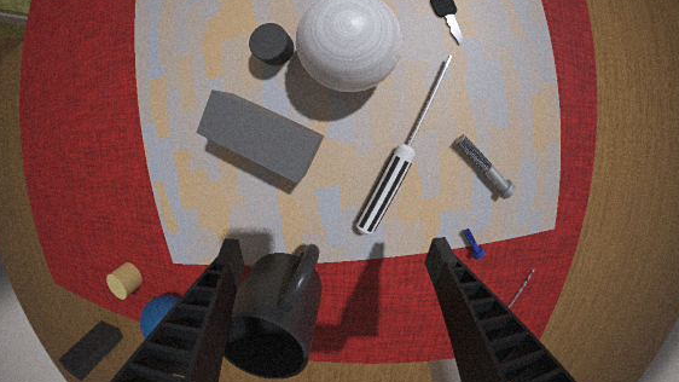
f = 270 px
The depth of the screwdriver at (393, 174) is 19.2 centimetres.
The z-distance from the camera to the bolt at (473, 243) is 21.0 centimetres.
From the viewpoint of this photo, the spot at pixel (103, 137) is 21.0 centimetres away.
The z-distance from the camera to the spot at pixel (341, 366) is 124.0 centimetres.
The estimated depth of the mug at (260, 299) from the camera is 16.3 centimetres.
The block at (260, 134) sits 16.9 centimetres from the camera.
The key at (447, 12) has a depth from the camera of 16.9 centimetres.
